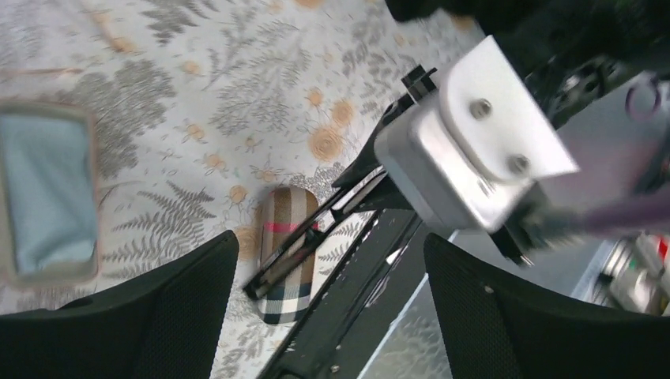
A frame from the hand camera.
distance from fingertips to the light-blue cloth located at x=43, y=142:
28.7 centimetres
